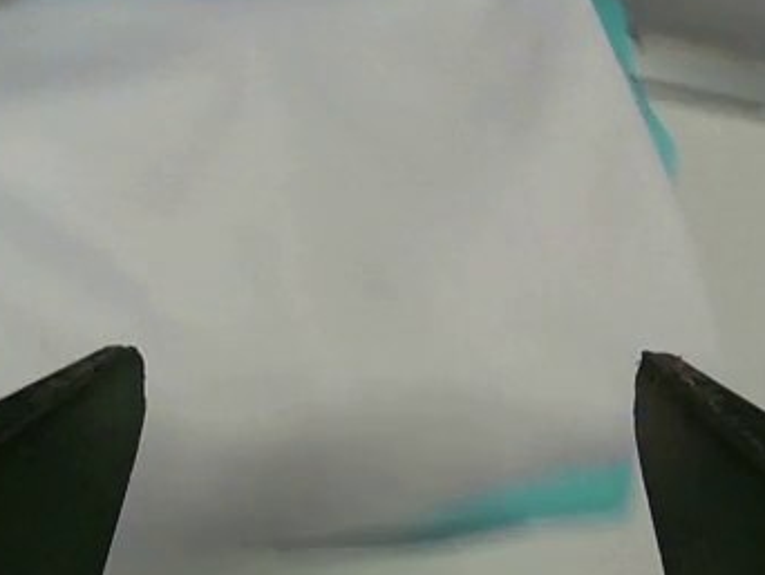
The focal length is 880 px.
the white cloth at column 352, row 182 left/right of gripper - left
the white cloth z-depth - 27.1cm
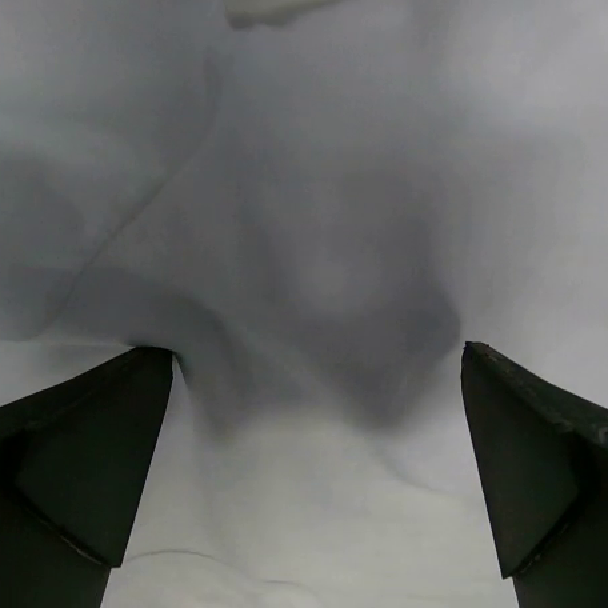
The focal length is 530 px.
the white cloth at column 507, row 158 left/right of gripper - right
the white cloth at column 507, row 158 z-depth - 12.1cm
